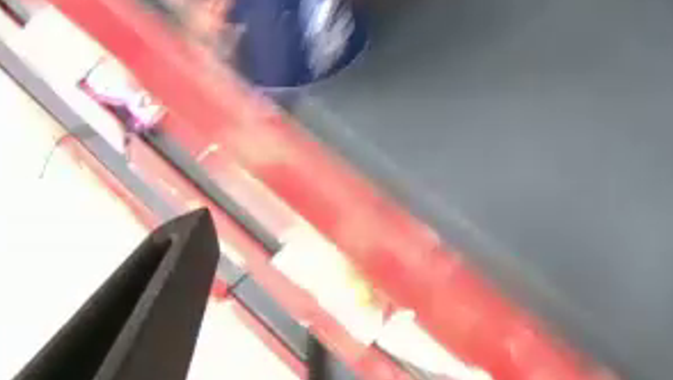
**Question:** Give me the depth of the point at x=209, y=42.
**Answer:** 27.7 centimeters or so.

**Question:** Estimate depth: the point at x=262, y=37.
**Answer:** Roughly 25.6 centimeters from the viewpoint.

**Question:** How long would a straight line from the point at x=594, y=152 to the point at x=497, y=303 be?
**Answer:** ~6.4 centimeters

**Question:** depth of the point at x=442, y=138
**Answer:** It's about 26.7 centimeters away.

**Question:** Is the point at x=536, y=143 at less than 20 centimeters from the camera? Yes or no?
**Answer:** no

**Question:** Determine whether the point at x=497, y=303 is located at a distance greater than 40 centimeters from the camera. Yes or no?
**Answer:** no

